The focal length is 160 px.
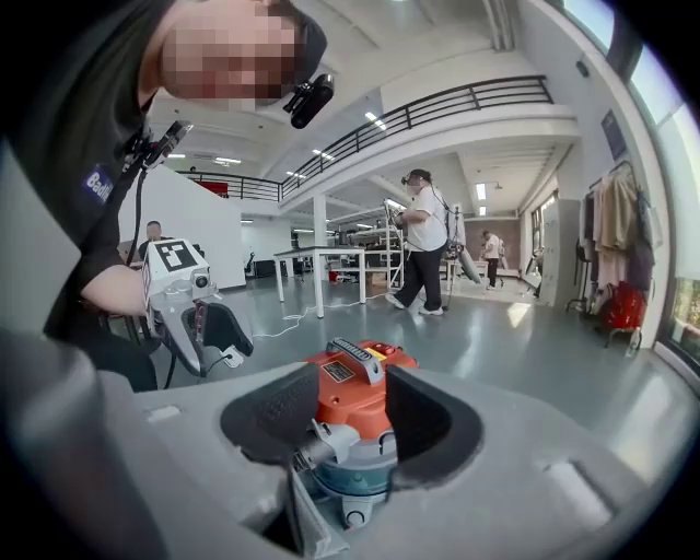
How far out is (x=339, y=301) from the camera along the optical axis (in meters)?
2.276

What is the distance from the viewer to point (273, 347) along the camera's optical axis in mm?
1097

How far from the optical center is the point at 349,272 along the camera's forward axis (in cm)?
410.0

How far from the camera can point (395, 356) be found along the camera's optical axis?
34.5cm

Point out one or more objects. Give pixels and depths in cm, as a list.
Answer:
- vacuum (356, 383): 25.3 cm

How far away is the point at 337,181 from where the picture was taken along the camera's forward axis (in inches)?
130.08

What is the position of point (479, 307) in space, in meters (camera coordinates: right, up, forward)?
(1.568, -0.340, 1.733)

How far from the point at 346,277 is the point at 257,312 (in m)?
2.356

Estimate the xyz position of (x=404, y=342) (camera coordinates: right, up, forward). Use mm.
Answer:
(376, -457, 1134)

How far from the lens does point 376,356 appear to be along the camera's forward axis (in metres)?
0.350

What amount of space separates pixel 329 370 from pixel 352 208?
17.726 feet

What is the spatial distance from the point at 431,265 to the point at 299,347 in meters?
1.423

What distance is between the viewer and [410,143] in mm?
2167

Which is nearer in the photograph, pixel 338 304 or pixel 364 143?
pixel 338 304

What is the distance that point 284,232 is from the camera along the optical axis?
613.9cm

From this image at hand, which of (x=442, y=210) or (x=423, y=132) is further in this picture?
(x=423, y=132)

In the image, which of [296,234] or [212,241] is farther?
[296,234]

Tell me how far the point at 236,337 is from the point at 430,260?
1693 mm
